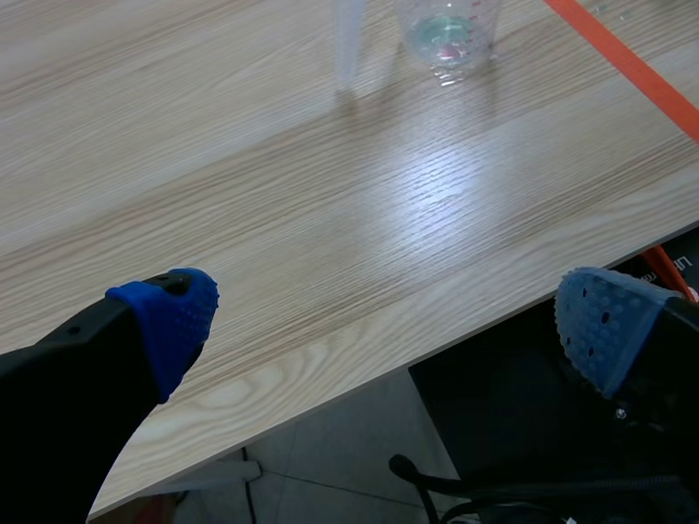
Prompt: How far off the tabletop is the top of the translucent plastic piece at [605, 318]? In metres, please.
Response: Measured up from the tabletop, the highest point of the translucent plastic piece at [605, 318] is at 0.170 meters.

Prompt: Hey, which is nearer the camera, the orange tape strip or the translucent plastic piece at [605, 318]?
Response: Looking at the orange tape strip and the translucent plastic piece at [605, 318], what sits nearer the lens is the translucent plastic piece.

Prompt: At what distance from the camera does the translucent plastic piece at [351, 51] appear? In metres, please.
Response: The distance between the lens and the translucent plastic piece at [351, 51] is 0.309 meters.

